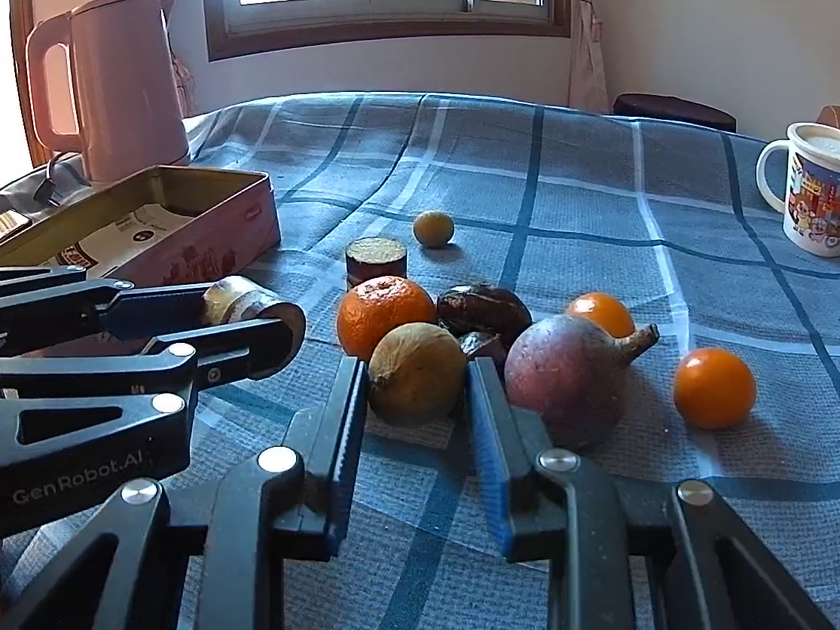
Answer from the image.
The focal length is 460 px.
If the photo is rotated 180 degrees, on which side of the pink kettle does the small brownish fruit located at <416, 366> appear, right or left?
left

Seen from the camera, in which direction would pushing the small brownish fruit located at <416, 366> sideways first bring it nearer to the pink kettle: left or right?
left

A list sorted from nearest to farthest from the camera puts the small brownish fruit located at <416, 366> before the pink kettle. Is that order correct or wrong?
correct

